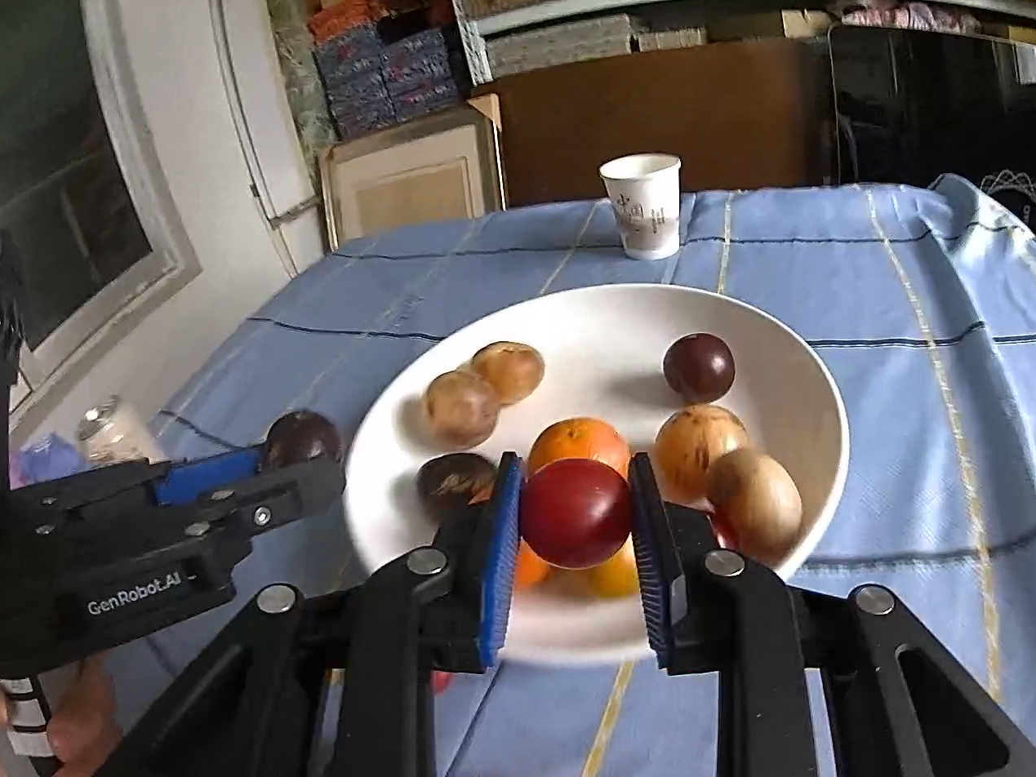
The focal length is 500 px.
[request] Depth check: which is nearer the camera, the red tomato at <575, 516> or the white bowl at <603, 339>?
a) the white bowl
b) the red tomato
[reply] b
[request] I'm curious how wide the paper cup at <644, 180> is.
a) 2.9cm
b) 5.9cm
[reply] b
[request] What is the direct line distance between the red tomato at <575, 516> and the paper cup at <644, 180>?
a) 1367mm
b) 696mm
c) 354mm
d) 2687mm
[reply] c
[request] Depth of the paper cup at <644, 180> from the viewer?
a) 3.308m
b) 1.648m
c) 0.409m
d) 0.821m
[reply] c
